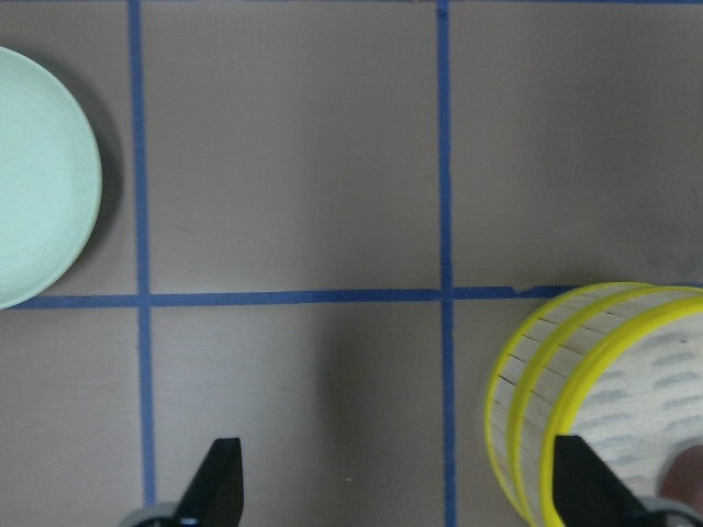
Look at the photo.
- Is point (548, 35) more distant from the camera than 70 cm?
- no
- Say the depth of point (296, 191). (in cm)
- 40.9 cm
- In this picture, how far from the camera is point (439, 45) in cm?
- 41.2 cm
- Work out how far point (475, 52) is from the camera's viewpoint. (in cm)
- 41.3 cm
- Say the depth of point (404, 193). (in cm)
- 41.2 cm
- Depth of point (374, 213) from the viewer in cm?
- 41.2 cm
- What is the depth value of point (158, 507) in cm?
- 40.7 cm
